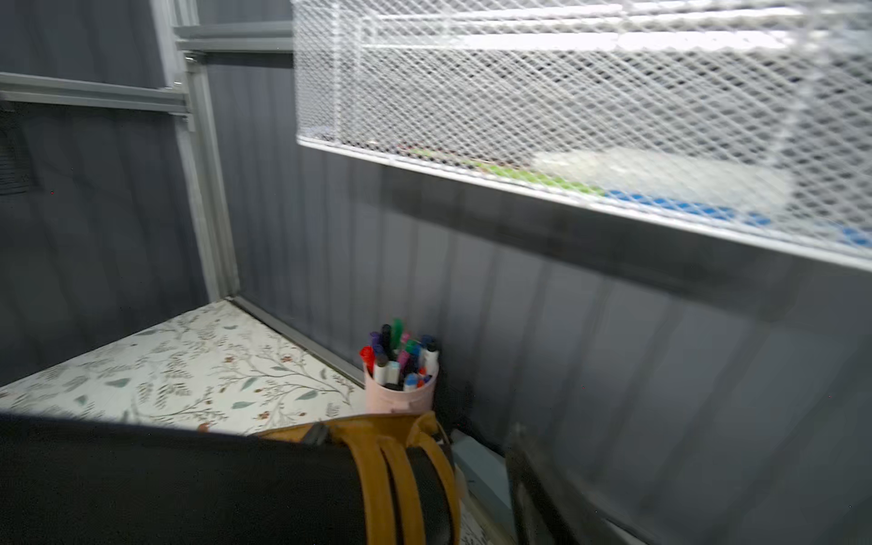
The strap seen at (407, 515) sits 1.3 inches from the gripper's fingertips.
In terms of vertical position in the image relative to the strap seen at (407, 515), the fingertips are further up.
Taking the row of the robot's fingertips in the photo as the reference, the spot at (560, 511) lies below it.
